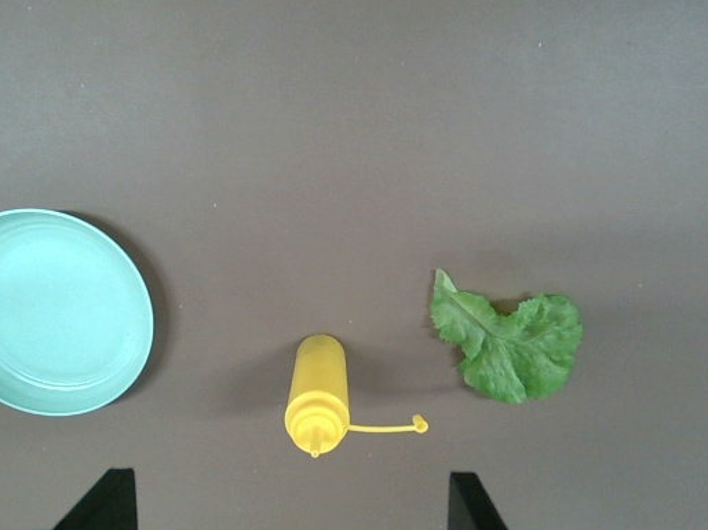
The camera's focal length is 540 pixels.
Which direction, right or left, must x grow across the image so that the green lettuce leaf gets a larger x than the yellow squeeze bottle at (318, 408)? right
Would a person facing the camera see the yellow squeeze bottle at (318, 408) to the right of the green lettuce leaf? yes
